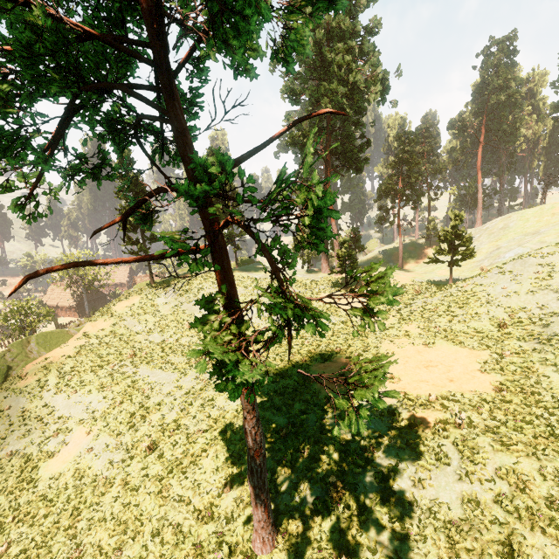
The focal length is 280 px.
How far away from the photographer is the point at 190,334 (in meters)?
28.9

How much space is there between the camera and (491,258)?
39562mm

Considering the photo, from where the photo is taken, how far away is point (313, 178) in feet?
10.4

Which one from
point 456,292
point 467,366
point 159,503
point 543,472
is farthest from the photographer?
point 456,292

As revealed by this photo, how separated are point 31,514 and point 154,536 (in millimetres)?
7928

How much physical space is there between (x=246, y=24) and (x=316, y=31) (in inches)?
1435

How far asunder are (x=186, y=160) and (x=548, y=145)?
317 feet

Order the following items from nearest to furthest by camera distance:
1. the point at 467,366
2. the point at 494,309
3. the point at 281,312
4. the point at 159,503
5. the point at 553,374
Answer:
1. the point at 281,312
2. the point at 159,503
3. the point at 553,374
4. the point at 467,366
5. the point at 494,309

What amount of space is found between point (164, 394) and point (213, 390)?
3779 millimetres

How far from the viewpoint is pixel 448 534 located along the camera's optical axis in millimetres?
7965

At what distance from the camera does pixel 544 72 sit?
219 feet

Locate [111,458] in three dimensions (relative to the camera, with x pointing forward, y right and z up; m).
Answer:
(15.18, -9.13, -9.70)

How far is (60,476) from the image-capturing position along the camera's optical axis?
15234 millimetres

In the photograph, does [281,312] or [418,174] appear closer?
[281,312]

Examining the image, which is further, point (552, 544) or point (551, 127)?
point (551, 127)

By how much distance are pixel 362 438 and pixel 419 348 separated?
8043mm

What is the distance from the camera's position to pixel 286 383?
16.4 meters

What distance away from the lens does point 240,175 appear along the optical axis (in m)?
4.16

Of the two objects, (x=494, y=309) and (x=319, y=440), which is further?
(x=494, y=309)

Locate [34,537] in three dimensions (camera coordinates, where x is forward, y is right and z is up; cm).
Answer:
(1248, -1094, -1153)

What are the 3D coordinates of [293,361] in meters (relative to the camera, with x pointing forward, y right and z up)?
(18.81, 0.91, -5.50)

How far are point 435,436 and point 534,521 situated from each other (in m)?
3.41

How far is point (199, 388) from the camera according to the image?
17984 mm
